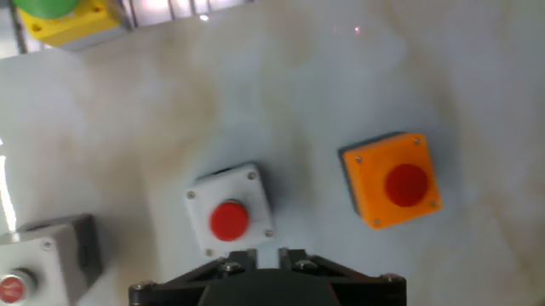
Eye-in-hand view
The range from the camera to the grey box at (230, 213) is 33.0 cm.
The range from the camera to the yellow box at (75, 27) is 34.1 cm.
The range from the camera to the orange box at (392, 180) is 34.9 cm.
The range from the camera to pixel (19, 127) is 40.3 cm.
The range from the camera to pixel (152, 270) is 42.6 cm.
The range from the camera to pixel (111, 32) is 38.1 cm.
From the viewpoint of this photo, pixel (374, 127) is 43.0 cm away.
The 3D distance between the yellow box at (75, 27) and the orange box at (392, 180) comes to 31.3 cm.
